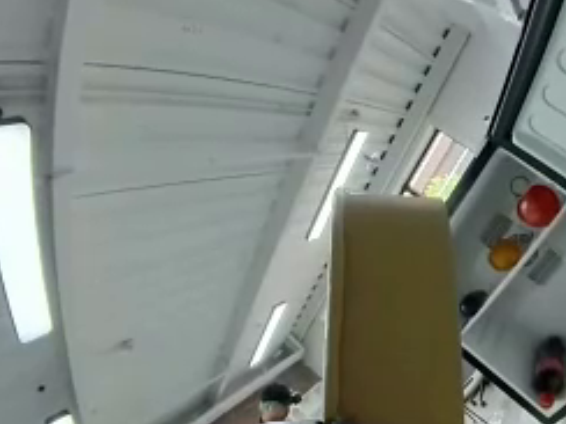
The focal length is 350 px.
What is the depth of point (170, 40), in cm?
152.8
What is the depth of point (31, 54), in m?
1.05
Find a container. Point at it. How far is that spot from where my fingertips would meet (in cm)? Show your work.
Where the fingertips would meet: pixel (307, 410), depth ≈ 10.7 cm
Container: pixel (390, 313), depth ≈ 11.9 cm
Ahead = object depth − fingertip depth = 11.9 − 10.7 = 1.2 cm
Right of the fingertips ≈ 2.8 cm
Down from the fingertips ≈ -2.9 cm
Straight-line distance = √(ahead² + right² + down²) = √(1.2² + 2.8² + (-2.9)²) = 4.2 cm
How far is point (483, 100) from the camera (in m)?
3.54
